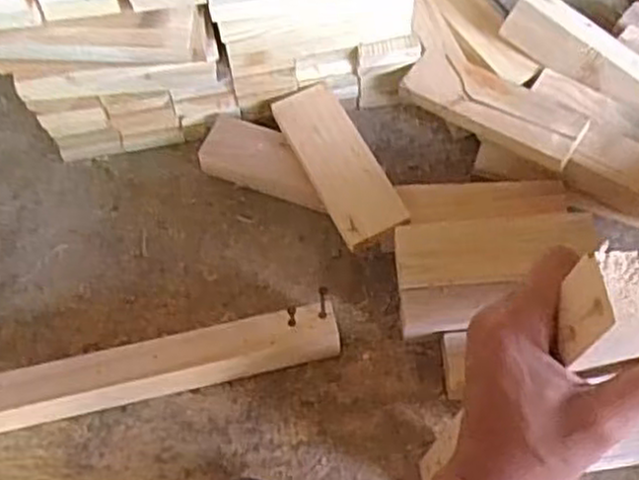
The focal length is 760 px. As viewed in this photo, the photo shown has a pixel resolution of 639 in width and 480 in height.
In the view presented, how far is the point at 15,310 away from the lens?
2.641ft

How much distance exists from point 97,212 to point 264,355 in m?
0.274

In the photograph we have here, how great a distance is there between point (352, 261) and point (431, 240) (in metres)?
0.093

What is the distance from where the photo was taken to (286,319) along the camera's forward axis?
707 millimetres

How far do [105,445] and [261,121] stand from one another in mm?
378

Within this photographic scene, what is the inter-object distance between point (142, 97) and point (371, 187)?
25.7cm

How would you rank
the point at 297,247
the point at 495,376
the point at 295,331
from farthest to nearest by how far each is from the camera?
the point at 297,247, the point at 295,331, the point at 495,376

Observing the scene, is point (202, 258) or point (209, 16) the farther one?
point (202, 258)

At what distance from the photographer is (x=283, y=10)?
747 millimetres

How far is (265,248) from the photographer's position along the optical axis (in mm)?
812

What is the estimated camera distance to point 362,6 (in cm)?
75.3

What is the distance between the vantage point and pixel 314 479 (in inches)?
27.62

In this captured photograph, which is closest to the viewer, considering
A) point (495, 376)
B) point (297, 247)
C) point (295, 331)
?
point (495, 376)

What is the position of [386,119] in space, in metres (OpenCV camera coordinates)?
(0.078, -0.141, 0.878)

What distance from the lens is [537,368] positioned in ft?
1.126

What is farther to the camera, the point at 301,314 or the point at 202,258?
the point at 202,258

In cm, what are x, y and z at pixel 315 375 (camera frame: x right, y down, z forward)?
(-0.4, 13.3, 74.3)

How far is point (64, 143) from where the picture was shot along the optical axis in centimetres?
85.3

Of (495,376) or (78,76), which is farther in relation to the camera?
(78,76)

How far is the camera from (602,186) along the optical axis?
76.7 cm

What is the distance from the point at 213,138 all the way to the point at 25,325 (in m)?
0.273

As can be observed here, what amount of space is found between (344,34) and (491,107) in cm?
17.1

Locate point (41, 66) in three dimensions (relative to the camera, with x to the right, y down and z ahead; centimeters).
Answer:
(-26.0, -16.3, 73.5)
